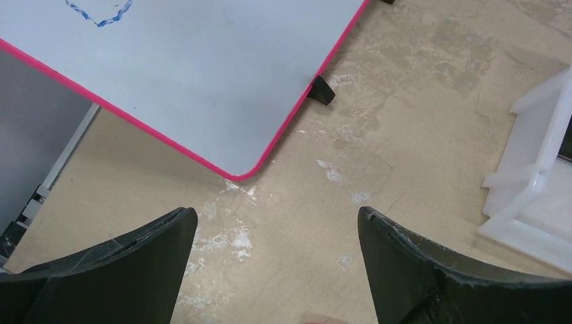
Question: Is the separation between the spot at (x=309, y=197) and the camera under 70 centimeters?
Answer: Yes.

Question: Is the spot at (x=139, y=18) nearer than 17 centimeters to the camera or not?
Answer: No.

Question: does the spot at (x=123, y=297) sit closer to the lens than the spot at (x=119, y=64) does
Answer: Yes.

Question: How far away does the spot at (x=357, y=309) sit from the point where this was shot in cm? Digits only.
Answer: 29.1

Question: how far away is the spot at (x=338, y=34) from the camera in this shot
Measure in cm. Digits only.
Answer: 31.3

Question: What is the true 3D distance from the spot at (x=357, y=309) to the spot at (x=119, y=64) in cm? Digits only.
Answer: 30.5

